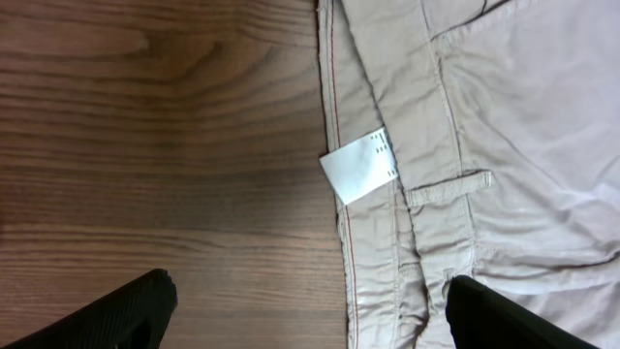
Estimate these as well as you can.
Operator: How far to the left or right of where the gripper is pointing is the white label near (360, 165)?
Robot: For the white label near (360, 165): 3.3 cm right.
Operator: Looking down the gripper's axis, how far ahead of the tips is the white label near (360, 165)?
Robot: Approx. 11.8 cm.
